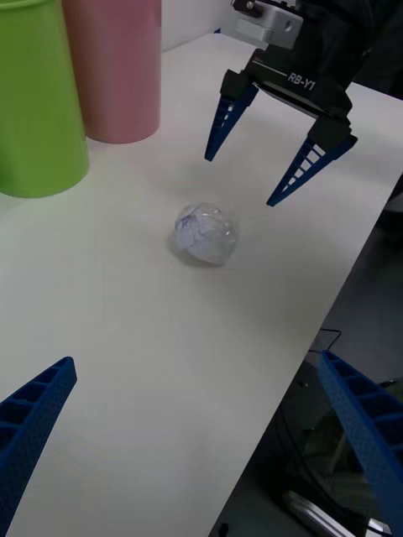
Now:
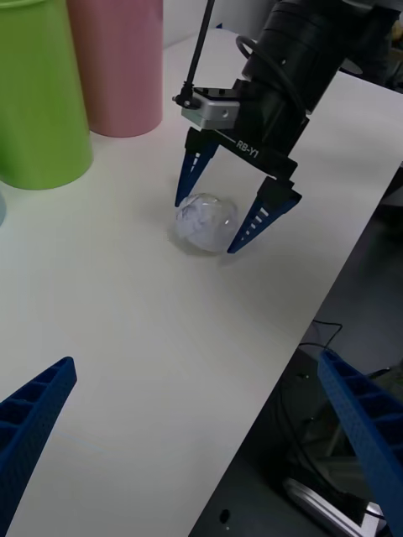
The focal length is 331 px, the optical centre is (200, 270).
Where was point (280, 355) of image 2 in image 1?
[283, 372]
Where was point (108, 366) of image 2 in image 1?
[104, 384]
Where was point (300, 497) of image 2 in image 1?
[300, 510]
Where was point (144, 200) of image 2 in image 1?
[142, 209]
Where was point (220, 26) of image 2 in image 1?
[218, 31]
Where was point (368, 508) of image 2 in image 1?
[370, 523]
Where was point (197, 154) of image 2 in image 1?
moved
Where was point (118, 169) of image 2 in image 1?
[115, 176]
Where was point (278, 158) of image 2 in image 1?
moved
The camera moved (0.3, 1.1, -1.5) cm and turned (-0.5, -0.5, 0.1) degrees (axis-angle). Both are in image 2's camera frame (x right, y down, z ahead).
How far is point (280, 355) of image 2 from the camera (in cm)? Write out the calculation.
In image 1: (283, 372)
Lens distortion: small
With the camera's turn undone = (283, 372) rotated by (0.5, 0.5, -0.1) degrees = (286, 369)
Parallax in y = 369 - 355 = 14 px
Pixels from centre = 369 - 270 = 99 px
Depth = (focal length * move down - pixels from centre * move ahead) / parallax = (331 * 1.1 - 99 * (-1.5)) / 14 = (364.1 - (-148.5)) / 14 = 512.6 / 14 = 36.6 cm
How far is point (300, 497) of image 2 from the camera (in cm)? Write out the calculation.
In image 1: (300, 510)
Lens distortion: small
With the camera's turn undone = (300, 510) rotated by (0.5, 0.5, -0.1) degrees = (303, 506)
Parallax in y = 506 - 497 = 9 px, too small to triangulate
Depth ~ 72.8 cm
